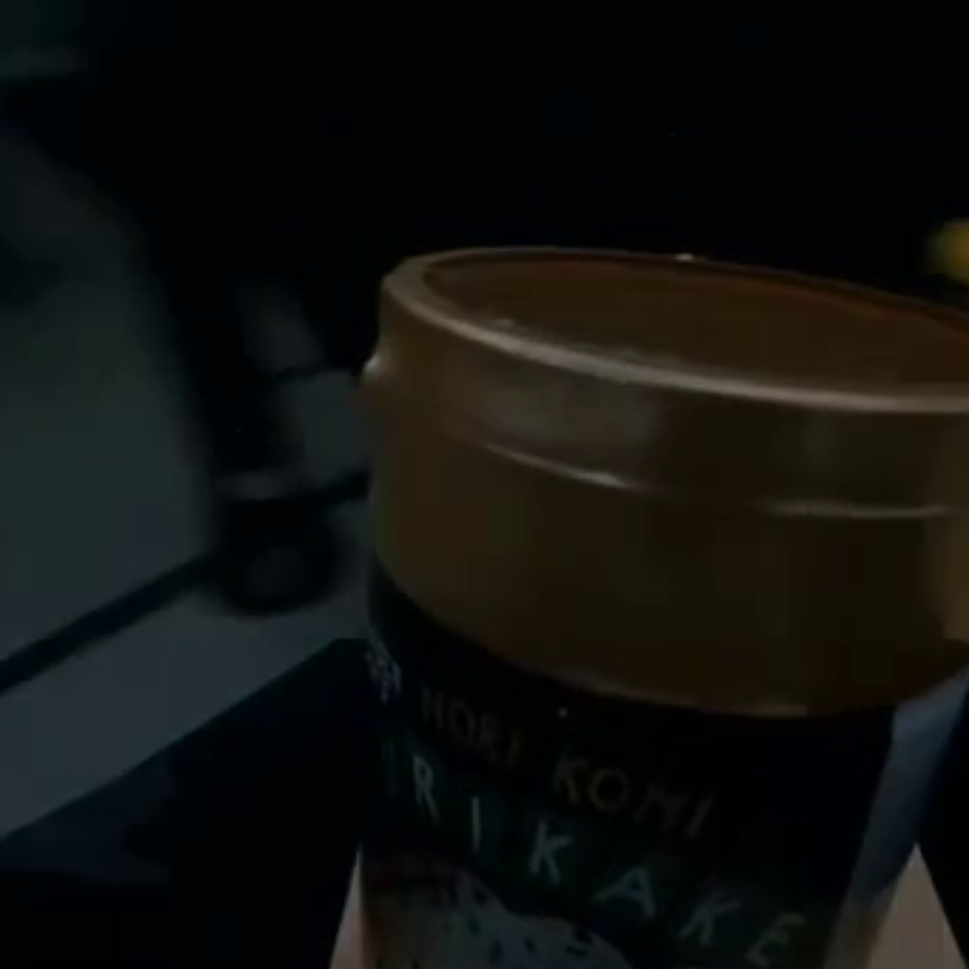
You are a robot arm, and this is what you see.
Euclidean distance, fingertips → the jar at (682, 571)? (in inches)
About 2 inches.

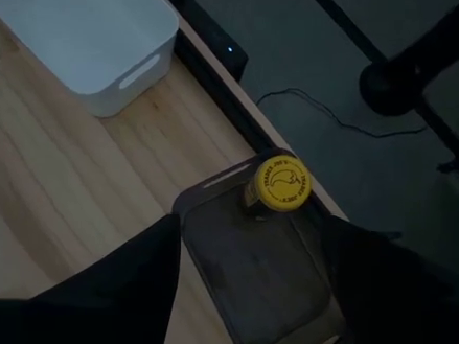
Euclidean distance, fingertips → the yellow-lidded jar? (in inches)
About 8 inches.

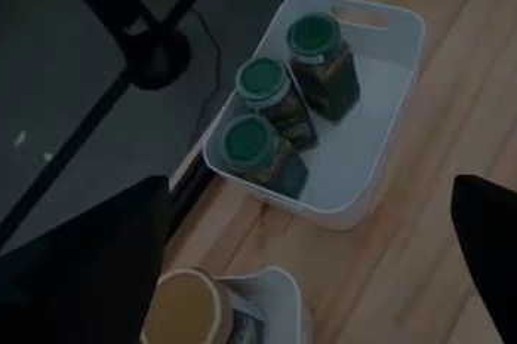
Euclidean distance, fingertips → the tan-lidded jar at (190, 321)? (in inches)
About 9 inches.

